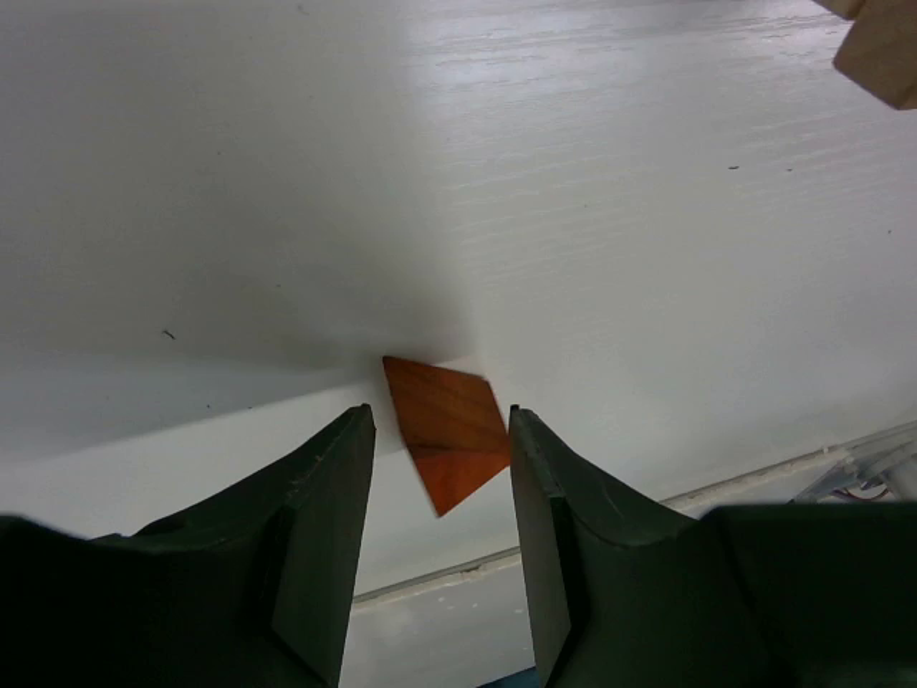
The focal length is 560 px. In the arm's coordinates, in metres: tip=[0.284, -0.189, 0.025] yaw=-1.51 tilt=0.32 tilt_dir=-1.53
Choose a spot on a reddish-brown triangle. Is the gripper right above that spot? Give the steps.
Reddish-brown triangle: pixel (450, 422)
Where the gripper would land: (438, 414)
Error right in the image ≈ 0.002 m
Error up in the image ≈ 0.000 m
Image right, in the arm's axes = (cos(yaw), sin(yaw)) = (cos(-1.51), sin(-1.51)) = (0.061, -0.998)
Image up, in the arm's axes = (-sin(yaw), cos(yaw)) = (0.998, 0.061)
Move = error right × image right + error up × image up = 0.002 × (0.061, -0.998) + 0.000 × (0.998, 0.061) = (0.000, -0.002) m
Goal = tip + move = (0.284, -0.189) + (0.000, -0.002) = (0.284, -0.191) m
Distance to move = √(0.000² + (-0.002)²) = 0.002 m
Lined up (within 0.02 m)? 0.002 < 0.02, so yes
